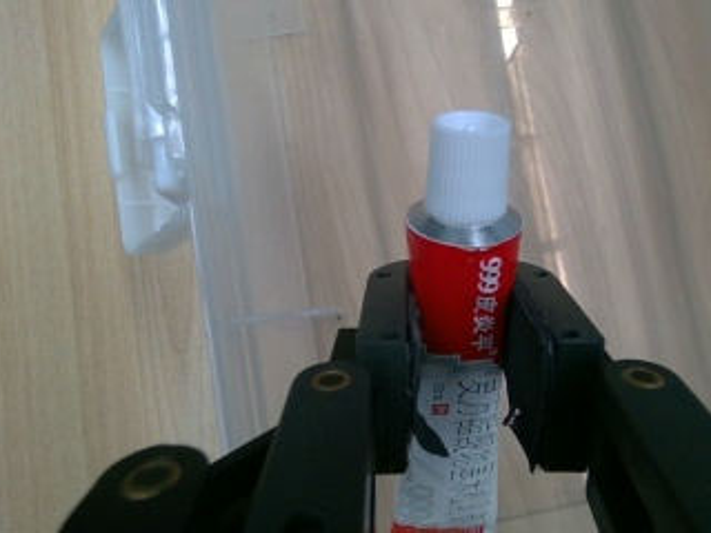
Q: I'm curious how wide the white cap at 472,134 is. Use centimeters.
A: 1.4 centimeters
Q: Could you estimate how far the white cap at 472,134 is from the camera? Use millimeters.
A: 80 millimeters
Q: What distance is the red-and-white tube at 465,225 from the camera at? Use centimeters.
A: 8.6 centimeters
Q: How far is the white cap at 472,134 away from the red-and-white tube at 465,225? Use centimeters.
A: 1.6 centimeters
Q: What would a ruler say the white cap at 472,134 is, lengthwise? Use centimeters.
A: 1.9 centimeters
